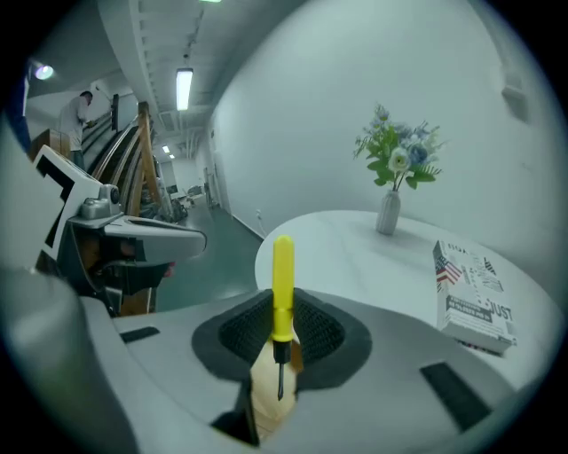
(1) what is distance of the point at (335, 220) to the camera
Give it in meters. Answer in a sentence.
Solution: The z-distance from the camera to the point at (335, 220) is 0.458 m.
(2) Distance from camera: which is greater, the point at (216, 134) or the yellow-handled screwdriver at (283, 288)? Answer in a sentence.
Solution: Of the point at (216, 134) and the yellow-handled screwdriver at (283, 288), the one with the larger depth is the point at (216, 134).
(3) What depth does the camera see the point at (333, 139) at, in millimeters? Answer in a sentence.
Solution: The point at (333, 139) sits 597 mm from the camera.
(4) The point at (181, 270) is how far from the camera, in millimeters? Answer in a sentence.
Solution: From the lens, the point at (181, 270) is about 1241 mm away.
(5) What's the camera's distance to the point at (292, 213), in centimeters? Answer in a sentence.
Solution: From where the picture was taken, the point at (292, 213) is about 104.5 cm away.
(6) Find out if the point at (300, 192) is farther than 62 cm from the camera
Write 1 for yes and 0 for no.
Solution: 1
